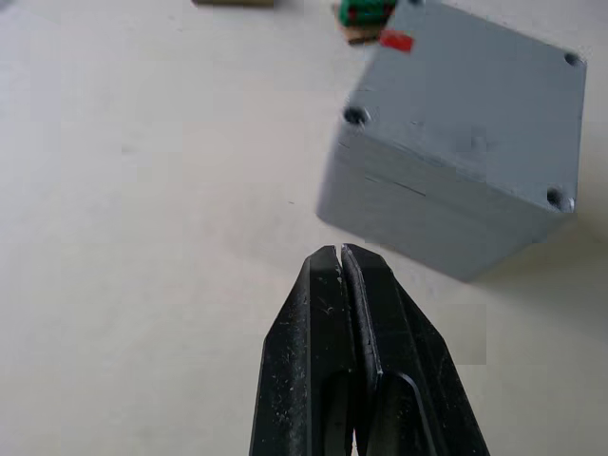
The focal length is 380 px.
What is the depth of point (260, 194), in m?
0.158
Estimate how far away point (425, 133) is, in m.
0.111
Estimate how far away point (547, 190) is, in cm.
10.7
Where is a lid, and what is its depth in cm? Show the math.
Location: (475, 105)
Opposite edges: (374, 57), (580, 139)
Size in the image = sqrt((580 - 374)**2 + (139 - 57)**2) = 222 px
True size ~ 7.1 cm
Distance from the camera = focal length * true size / size in the image = 380 * 7.1 / 222 = 12.2 cm
